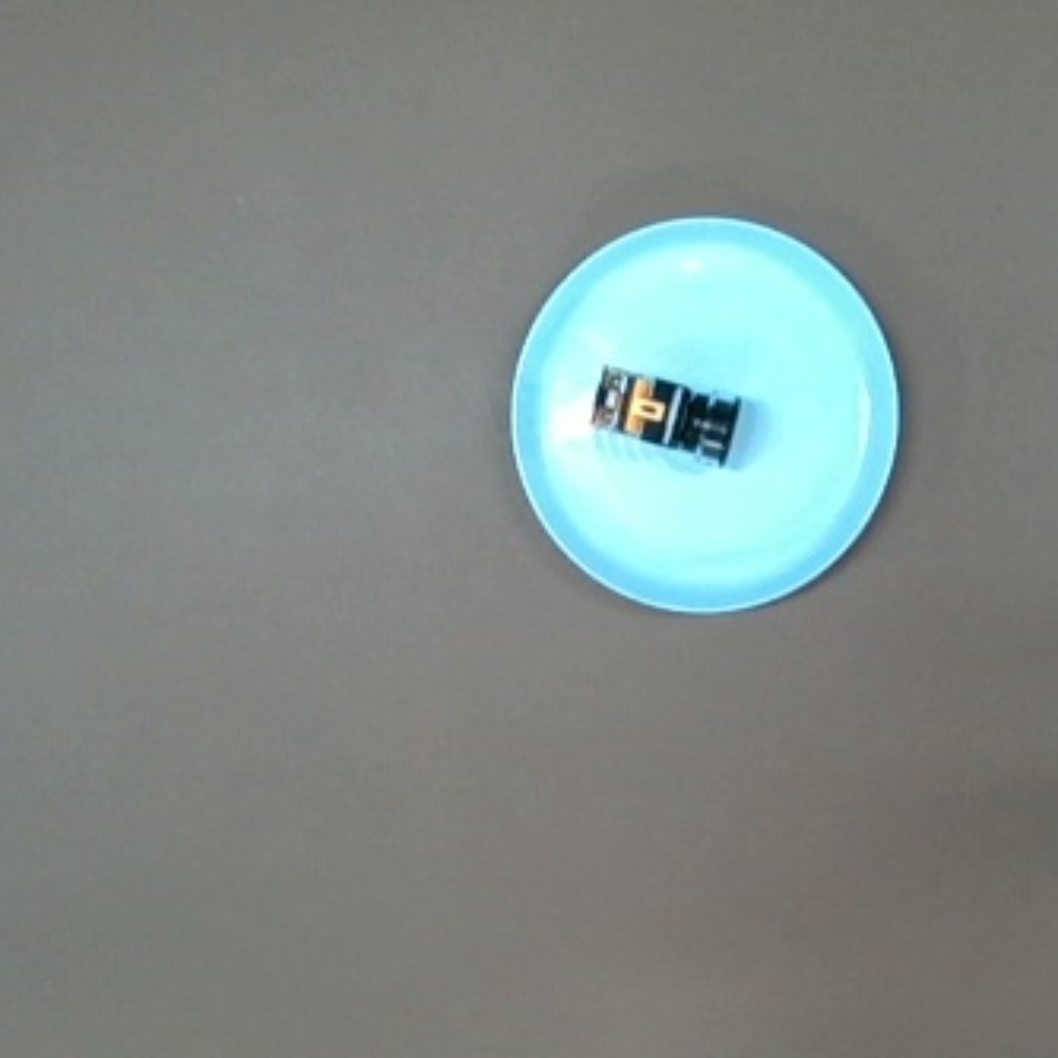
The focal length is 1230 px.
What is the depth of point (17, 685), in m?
0.642
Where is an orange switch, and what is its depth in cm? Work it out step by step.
Location: (669, 416)
Edges: (597, 394), (734, 435)
Size in pixels = sqrt((734 - 597)^2 + (435 - 394)^2) = 143 px
Physical size: about 6.6 cm
Depth = focal length * physical size / size in pixels = 1230 * 6.6 / 143 = 56.8 cm
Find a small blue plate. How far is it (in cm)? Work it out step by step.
Location: (755, 530)
Edges: (706, 220), (706, 612)
Size in pixels = 612 - 220 = 392 px
Physical size: about 18.5 cm
Depth = focal length * physical size / size in pixels = 1230 * 18.5 / 392 = 58.0 cm
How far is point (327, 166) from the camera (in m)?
0.592
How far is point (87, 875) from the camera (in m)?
0.656
